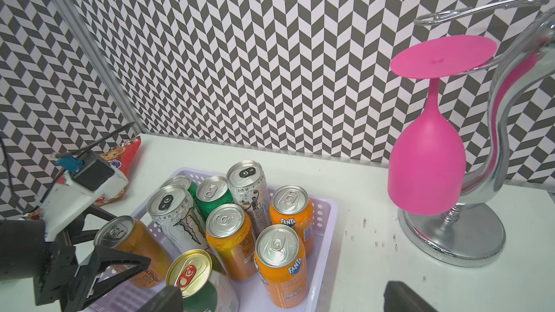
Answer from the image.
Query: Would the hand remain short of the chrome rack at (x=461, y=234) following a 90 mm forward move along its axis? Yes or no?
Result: yes
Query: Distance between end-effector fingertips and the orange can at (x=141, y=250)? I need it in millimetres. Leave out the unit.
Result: 302
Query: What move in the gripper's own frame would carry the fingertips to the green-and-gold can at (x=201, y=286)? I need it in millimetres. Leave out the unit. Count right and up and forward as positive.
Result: -80, -127, 93
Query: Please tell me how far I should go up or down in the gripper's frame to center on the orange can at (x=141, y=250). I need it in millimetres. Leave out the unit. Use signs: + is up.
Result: -155
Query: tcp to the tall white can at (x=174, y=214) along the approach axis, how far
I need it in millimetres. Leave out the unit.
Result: 165
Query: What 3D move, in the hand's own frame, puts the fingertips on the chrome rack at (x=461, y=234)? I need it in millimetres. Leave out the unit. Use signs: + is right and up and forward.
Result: 301, -146, 198
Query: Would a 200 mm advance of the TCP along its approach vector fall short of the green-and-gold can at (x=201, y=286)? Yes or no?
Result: no
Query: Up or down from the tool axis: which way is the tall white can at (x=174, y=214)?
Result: down
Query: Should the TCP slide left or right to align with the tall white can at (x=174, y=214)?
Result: left
